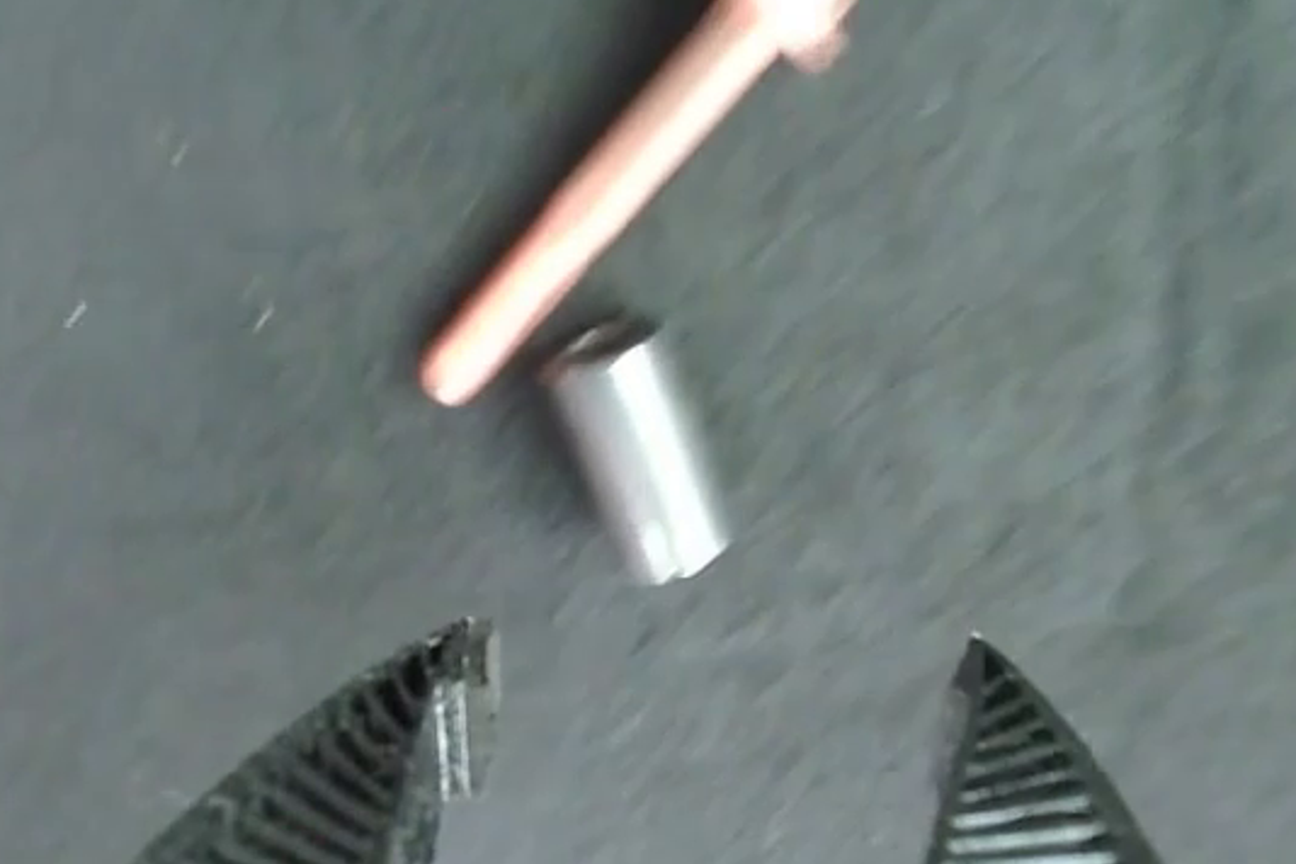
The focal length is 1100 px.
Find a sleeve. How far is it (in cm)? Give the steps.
Location: (634, 450)
Edge pixels: (589, 327), (684, 576)
Span in pixels = sqrt((684 - 589)**2 + (576 - 327)**2) = 267 px
Physical span ~ 4.2 cm
Distance = focal length * physical span / span in pixels = 1100 * 4.2 / 267 = 17.3 cm
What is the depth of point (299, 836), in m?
0.097
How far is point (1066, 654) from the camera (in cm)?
20.1
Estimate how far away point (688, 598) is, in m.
0.193
